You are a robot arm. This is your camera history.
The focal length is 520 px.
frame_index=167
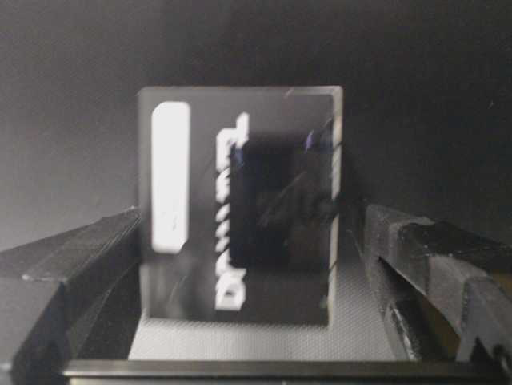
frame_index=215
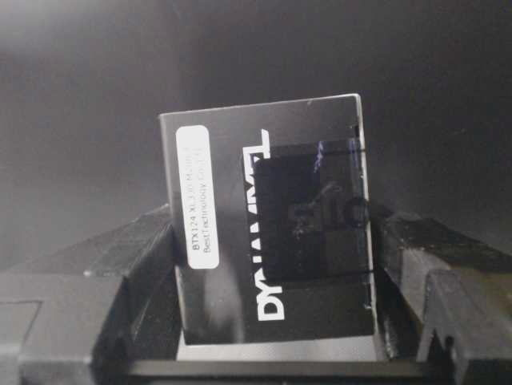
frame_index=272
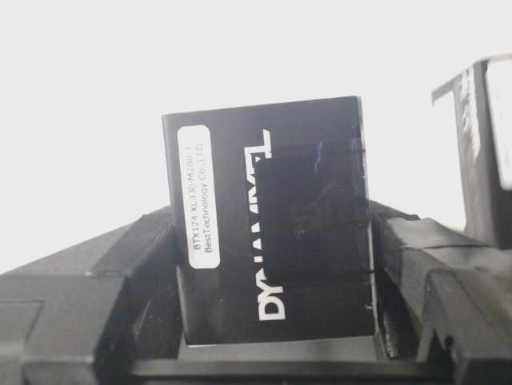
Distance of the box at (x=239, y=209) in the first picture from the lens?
12.3 centimeters.
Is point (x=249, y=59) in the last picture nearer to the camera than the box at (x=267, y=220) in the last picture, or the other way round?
The box at (x=267, y=220) in the last picture.
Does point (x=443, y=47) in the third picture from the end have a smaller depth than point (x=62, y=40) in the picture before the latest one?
Yes.
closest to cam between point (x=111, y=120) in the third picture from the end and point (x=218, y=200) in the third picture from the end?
Point (x=218, y=200) in the third picture from the end.
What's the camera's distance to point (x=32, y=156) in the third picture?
31.1 centimeters.
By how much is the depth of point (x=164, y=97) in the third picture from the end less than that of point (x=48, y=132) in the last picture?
18.8 centimeters.
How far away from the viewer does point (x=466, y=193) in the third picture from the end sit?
17.4 centimeters.
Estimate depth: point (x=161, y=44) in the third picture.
30.4 centimeters.
